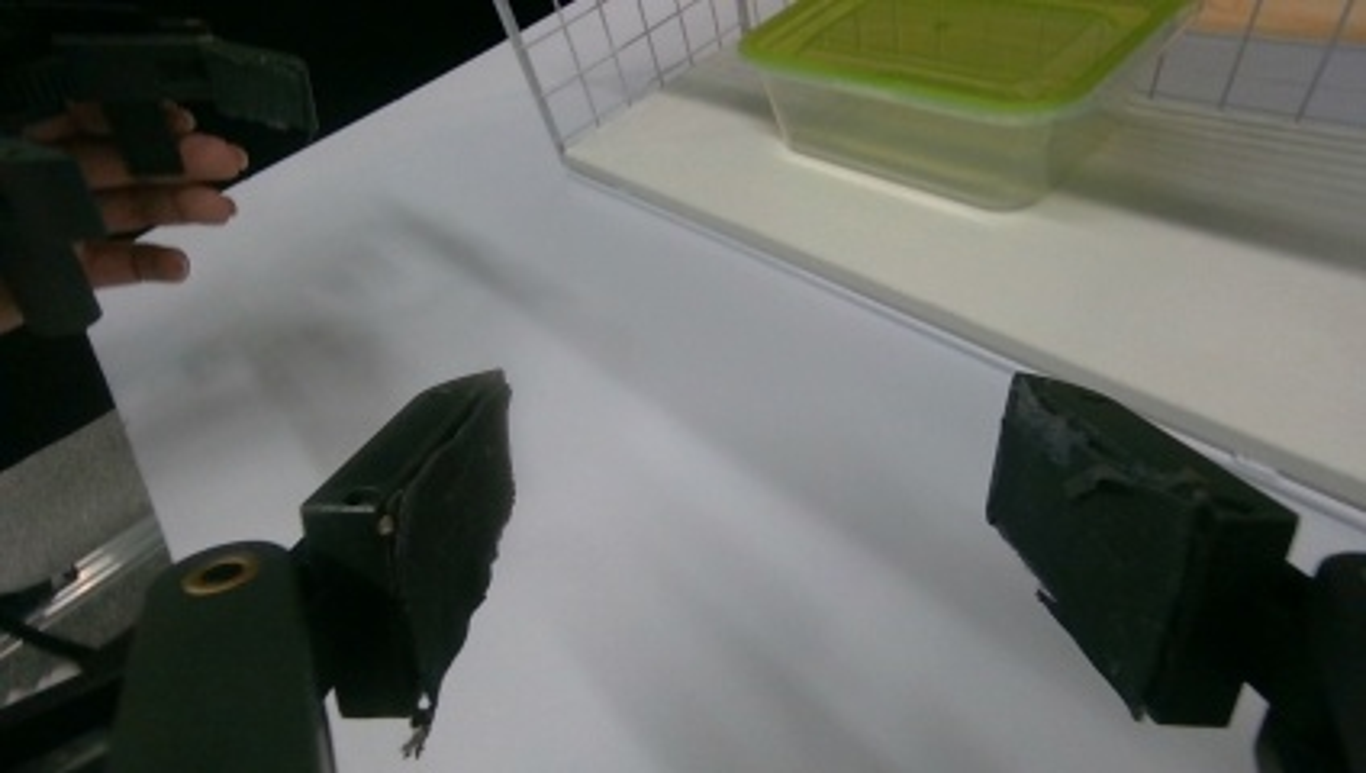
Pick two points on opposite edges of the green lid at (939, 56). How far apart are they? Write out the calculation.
True size ~ 14.2 cm
Edges: (745, 56), (1129, 56)
Apparent size = 1129 - 745 = 384 px
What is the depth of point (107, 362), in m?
0.378
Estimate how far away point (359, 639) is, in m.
0.070
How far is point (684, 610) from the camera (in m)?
0.206
